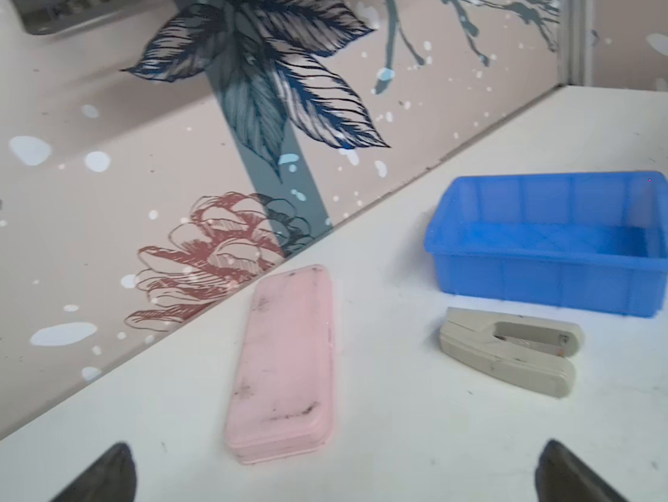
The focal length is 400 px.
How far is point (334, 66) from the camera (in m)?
0.568
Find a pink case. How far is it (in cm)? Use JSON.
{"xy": [280, 415], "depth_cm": 32.1}
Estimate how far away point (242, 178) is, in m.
0.544
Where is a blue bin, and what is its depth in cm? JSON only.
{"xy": [588, 238], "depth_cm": 41.6}
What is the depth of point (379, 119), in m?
0.626
